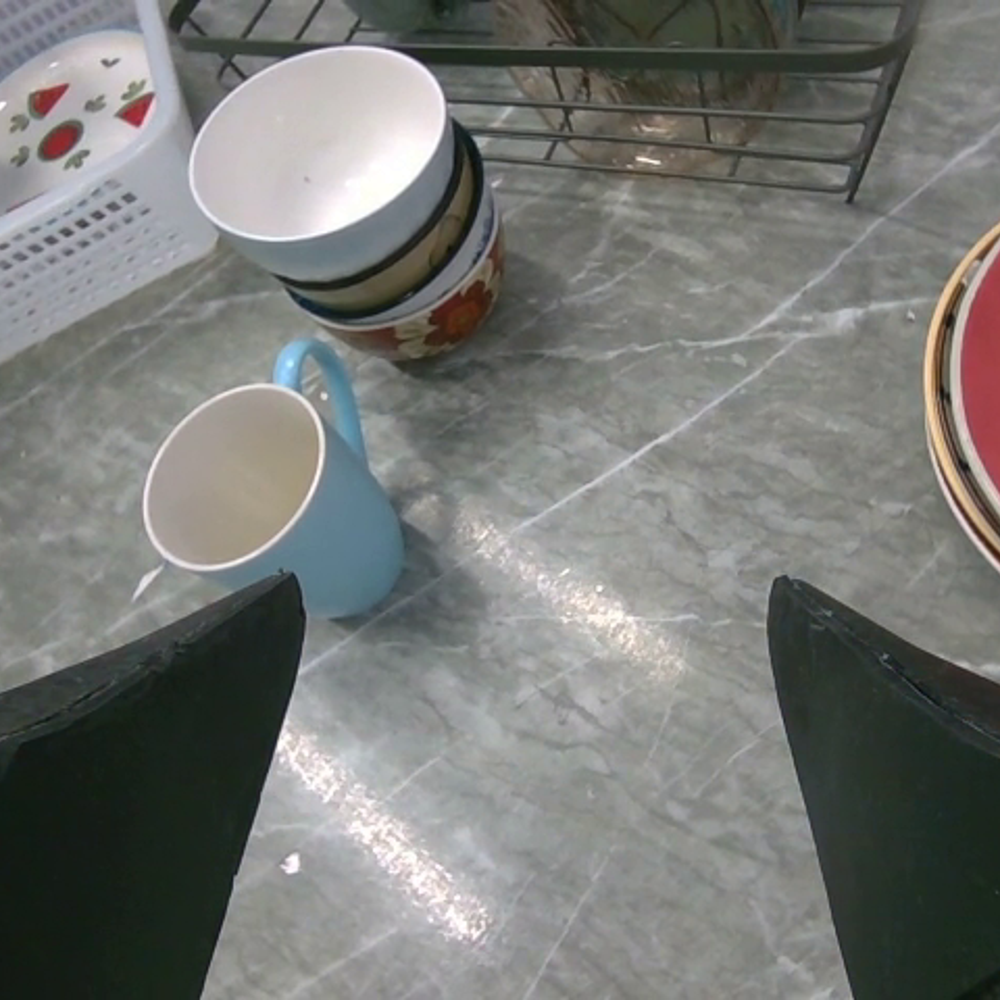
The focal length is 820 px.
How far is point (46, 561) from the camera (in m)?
0.467
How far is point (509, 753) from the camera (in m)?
0.356
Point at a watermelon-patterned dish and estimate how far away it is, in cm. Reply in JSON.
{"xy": [78, 103], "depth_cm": 62.7}
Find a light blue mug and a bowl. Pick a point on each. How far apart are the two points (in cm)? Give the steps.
Light blue mug: at (259, 490), depth ≈ 37.7 cm
Bowl: at (323, 161), depth ≈ 38.5 cm
Difference across the image ≈ 15.8 cm
Depth difference = 38.5 - 37.7 = 0.8 cm
Straight-line distance = sqrt(difference across the image^2 + depth difference^2) = sqrt(15.8^2 + 0.8^2) = 15.8 cm
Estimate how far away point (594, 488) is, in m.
0.400
